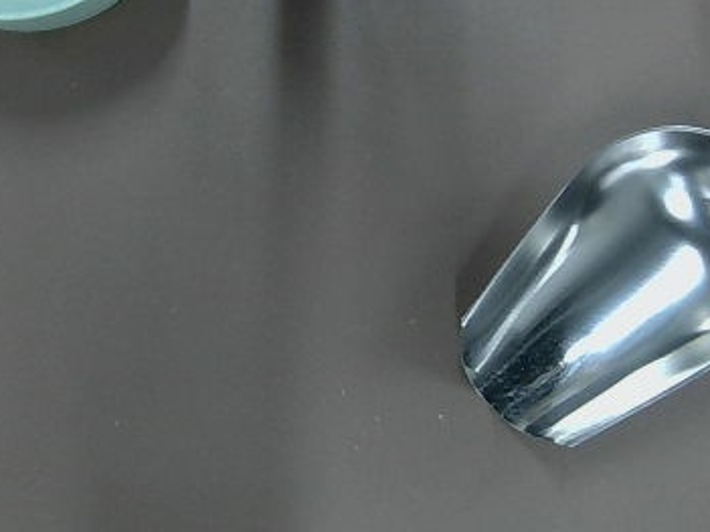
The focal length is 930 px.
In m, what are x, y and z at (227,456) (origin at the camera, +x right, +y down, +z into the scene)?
(-0.055, 0.082, 0.410)

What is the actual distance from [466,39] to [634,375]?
0.171m

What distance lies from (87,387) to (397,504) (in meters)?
0.144

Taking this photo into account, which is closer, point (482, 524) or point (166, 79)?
point (482, 524)

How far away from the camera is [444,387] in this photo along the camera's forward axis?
41.4 centimetres

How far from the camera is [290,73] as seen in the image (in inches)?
17.06

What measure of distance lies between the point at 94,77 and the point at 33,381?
5.55 inches

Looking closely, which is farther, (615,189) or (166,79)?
(166,79)

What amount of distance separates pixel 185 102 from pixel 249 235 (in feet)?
0.231

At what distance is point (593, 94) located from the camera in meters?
0.431

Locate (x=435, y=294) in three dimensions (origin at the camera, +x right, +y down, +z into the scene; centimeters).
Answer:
(3.6, 1.3, 41.9)

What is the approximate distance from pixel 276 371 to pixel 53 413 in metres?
0.099

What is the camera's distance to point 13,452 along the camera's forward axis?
411 millimetres

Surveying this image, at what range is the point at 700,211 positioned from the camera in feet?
1.292

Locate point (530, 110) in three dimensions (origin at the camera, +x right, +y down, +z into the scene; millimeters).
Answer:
(82, -72, 430)

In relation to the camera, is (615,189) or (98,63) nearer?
(615,189)

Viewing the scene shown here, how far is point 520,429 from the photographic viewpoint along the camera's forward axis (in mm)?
399

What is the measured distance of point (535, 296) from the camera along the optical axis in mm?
394

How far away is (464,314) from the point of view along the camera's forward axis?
41.8 centimetres

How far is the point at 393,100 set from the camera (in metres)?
0.431

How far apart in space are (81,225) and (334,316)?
0.122 meters
